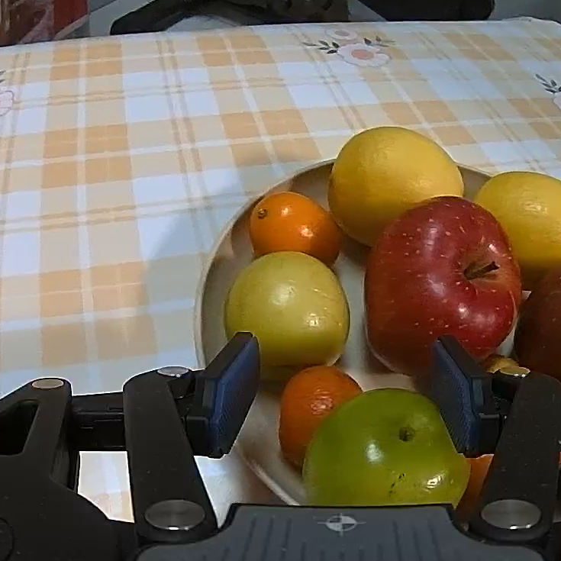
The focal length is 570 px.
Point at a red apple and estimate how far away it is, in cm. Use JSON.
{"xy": [440, 265], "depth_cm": 18.9}
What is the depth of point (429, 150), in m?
0.243
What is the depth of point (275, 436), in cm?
18.8
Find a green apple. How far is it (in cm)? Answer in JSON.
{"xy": [382, 447], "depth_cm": 13.1}
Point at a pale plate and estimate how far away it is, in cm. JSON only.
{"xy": [262, 433], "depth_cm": 18.3}
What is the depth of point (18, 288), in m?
0.218
